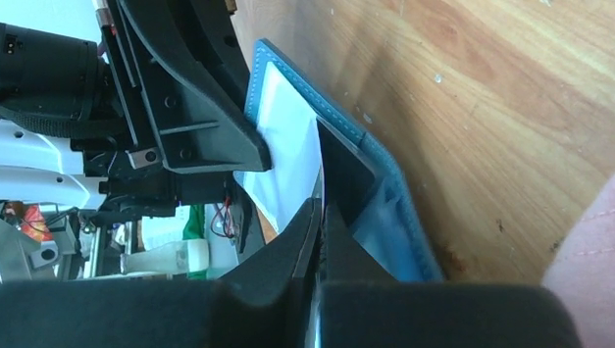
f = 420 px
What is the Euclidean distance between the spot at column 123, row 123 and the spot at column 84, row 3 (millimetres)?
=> 429 millimetres.
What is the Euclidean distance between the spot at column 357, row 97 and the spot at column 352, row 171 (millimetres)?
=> 62 millimetres.
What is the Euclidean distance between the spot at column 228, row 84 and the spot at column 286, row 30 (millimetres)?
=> 109 millimetres.
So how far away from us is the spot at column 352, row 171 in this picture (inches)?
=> 5.7 inches.
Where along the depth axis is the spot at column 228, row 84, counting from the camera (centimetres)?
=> 21.7 centimetres.
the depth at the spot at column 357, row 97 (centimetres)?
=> 19.6 centimetres.
